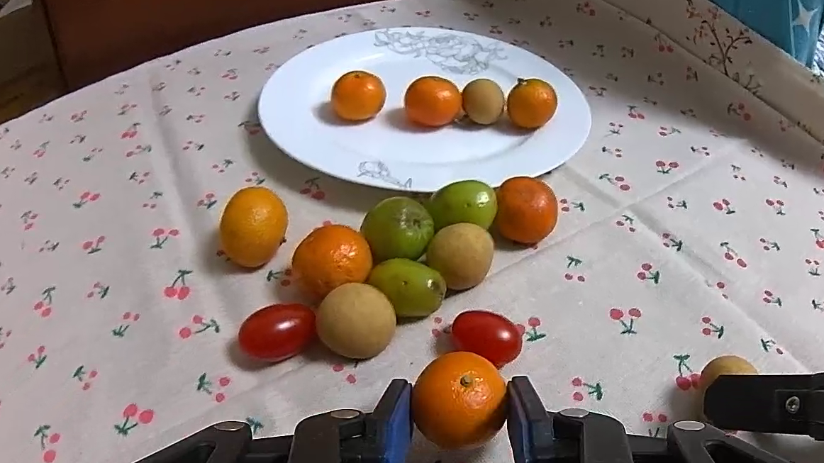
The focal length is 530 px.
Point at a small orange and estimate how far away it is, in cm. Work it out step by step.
Location: (460, 398)
Endpoints: (459, 351), (459, 449)
Span in pixels = 449 − 351 = 98 px
Physical span ≈ 2.7 cm
Distance from the camera = focal length × physical span / span in pixels = 530 × 2.7 / 98 = 14.6 cm
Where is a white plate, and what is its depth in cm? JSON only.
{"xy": [322, 143], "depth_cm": 27.3}
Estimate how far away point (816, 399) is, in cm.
12.3
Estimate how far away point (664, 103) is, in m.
0.366
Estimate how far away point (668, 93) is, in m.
0.371
